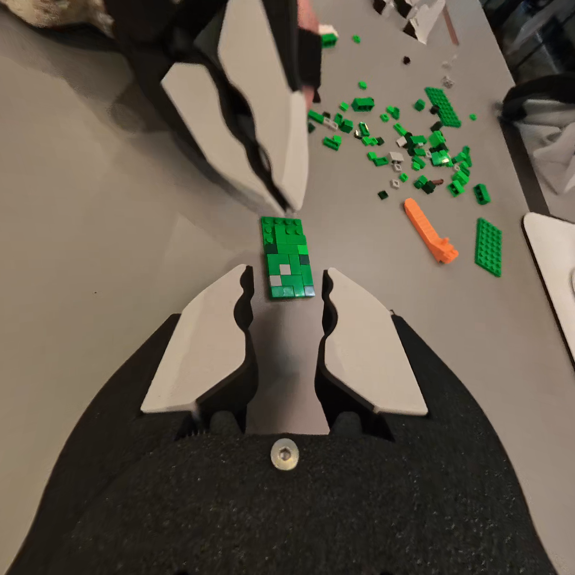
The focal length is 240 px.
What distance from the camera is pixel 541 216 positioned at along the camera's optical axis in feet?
1.043

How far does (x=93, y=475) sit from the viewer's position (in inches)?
1.94

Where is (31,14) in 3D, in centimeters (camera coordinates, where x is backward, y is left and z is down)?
(-16.3, 17.3, -18.4)

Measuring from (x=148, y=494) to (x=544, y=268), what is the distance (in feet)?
1.342

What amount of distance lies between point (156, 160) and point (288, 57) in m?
0.115

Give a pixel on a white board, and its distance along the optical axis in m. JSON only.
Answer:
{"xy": [553, 264], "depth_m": 0.292}

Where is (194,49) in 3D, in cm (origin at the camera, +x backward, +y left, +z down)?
(-12.5, 4.8, -12.4)

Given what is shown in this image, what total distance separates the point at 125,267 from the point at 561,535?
36.5 centimetres

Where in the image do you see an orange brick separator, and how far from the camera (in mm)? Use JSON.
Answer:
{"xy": [429, 230], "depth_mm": 235}

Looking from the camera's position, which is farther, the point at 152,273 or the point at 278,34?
the point at 152,273

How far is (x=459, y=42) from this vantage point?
1.652 feet

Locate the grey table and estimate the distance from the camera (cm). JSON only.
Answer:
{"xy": [124, 249], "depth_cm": 14.6}

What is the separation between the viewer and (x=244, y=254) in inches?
6.72

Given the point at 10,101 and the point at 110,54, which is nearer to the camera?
the point at 10,101

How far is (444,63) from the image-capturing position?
370 mm

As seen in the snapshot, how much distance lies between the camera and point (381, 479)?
46 mm

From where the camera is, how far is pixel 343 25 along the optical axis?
31.2 centimetres

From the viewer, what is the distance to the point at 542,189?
35.4 centimetres

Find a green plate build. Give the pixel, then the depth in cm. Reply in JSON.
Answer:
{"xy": [287, 258], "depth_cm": 17.3}

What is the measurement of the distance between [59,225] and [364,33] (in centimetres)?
42.7

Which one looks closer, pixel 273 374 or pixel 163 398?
pixel 163 398
